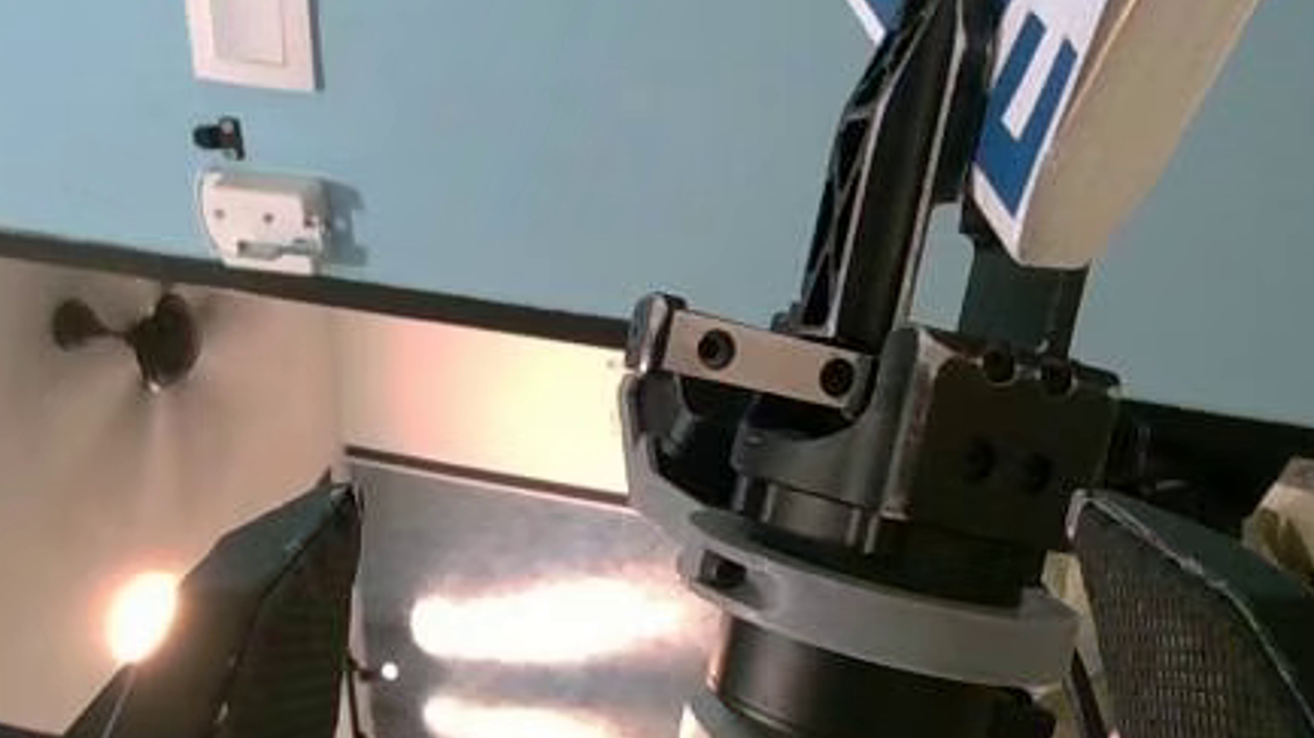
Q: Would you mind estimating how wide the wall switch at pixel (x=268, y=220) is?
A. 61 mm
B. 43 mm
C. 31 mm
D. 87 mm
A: D.
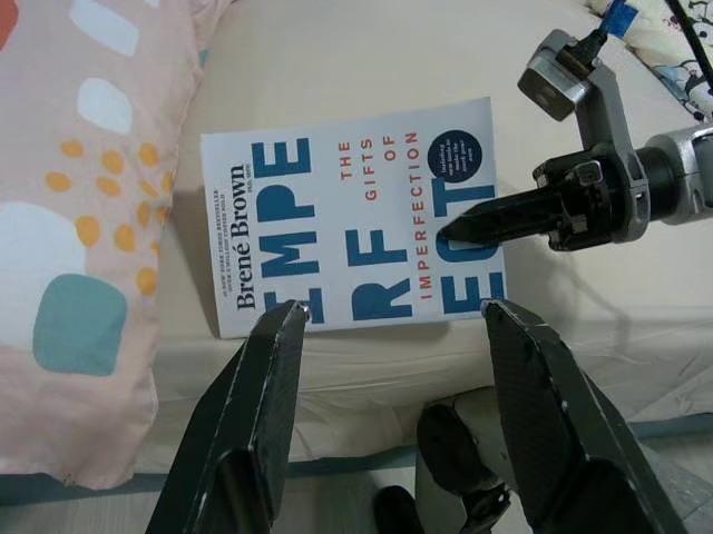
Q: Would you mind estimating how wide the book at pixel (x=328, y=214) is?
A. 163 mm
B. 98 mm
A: A.
